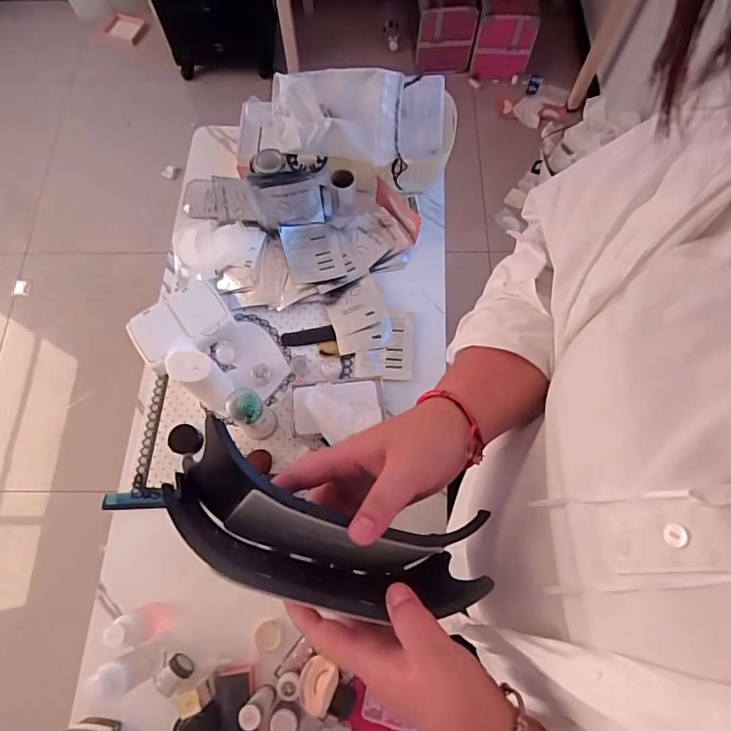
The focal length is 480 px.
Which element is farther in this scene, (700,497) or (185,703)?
(185,703)

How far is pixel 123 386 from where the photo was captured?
155.4cm

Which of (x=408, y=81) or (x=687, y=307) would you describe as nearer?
(x=687, y=307)

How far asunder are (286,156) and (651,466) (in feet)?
2.151

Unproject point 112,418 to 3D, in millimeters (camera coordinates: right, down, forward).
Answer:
(-793, 166, 1519)

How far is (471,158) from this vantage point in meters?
1.856

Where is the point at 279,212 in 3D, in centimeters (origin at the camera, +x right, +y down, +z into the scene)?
(-12.9, -23.1, 72.8)

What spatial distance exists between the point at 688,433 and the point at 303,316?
57.8cm

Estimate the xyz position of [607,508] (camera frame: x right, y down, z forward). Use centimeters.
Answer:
(12.4, 7.4, 24.9)

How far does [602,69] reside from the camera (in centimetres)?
166.7

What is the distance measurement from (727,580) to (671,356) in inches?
4.02

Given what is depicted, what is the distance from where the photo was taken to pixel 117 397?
1538 mm

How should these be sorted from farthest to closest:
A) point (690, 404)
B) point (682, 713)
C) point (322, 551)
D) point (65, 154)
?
point (65, 154)
point (322, 551)
point (690, 404)
point (682, 713)

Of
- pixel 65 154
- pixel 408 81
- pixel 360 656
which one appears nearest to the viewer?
pixel 360 656

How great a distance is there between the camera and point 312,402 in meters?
0.638

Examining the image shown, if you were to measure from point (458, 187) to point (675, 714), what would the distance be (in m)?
1.989

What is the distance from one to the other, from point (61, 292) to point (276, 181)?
1286 millimetres

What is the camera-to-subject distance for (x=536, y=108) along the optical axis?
182.2 centimetres

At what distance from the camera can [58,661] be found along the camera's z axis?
1319 mm

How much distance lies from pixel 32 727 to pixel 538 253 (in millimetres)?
1645

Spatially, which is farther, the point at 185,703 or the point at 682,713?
the point at 185,703

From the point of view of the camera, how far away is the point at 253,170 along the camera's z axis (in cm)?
73.1

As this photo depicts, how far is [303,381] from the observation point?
2.311ft
